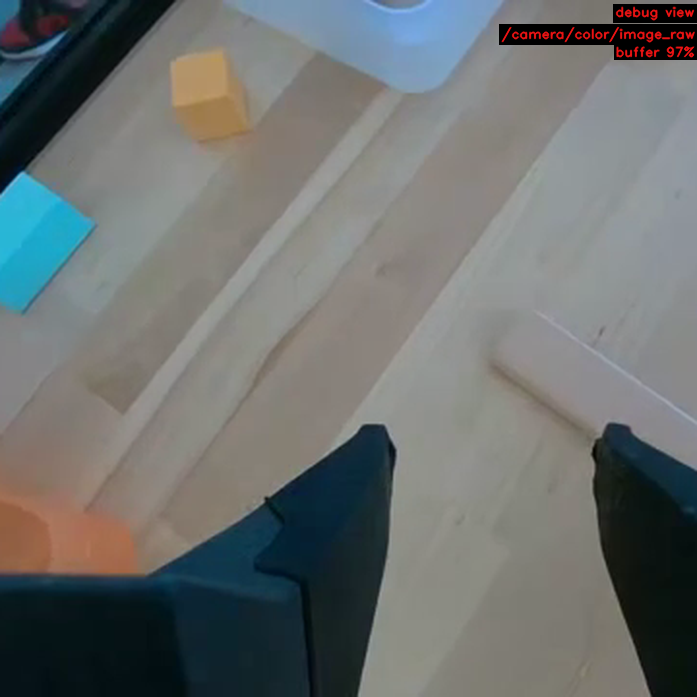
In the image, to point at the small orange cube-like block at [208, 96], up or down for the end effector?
up

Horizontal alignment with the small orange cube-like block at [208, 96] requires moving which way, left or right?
left

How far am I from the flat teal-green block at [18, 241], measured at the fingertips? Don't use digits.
thirty centimetres

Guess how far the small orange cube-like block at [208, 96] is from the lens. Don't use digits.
thirty-one centimetres

